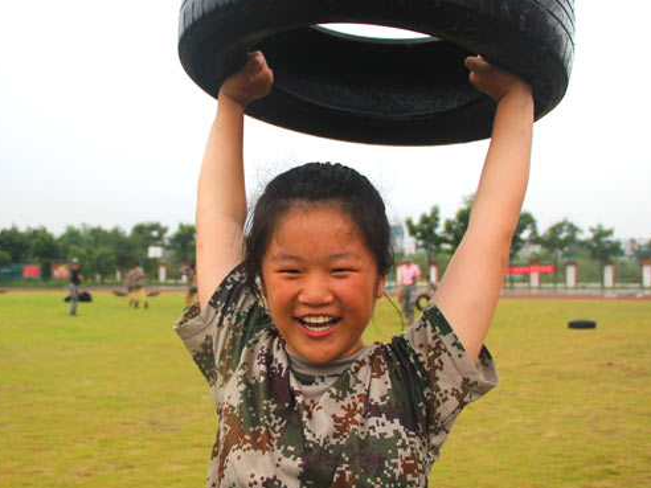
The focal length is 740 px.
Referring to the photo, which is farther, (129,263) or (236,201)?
(129,263)

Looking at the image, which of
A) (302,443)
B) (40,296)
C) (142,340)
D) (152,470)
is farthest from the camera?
(40,296)

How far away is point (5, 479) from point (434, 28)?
4.19 m

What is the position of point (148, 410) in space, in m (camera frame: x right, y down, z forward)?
(-1.62, 1.53, 6.80)

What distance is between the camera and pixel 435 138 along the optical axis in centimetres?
239

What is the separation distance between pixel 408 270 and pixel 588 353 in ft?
24.1

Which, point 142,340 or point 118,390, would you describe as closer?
point 118,390

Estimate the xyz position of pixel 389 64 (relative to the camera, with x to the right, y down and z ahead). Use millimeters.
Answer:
(210, -592, 2444)

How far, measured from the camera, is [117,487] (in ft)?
14.6

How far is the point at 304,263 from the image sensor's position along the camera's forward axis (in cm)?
148

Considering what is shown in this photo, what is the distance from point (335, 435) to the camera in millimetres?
1378

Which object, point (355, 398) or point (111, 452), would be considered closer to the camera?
point (355, 398)

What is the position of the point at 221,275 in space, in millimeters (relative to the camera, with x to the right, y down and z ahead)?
(-241, 73, 1718)

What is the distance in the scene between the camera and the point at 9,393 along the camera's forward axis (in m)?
7.61

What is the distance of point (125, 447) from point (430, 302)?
438 cm

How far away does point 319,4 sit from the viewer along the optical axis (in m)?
1.56

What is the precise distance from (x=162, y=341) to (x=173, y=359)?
2532mm

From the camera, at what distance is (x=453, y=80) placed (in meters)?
2.35

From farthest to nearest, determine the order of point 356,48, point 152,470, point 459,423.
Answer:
point 459,423
point 152,470
point 356,48

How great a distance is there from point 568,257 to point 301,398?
259ft

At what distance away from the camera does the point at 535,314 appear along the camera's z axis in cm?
2132

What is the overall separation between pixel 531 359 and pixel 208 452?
6.46 metres

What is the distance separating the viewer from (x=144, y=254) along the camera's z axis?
6963 centimetres
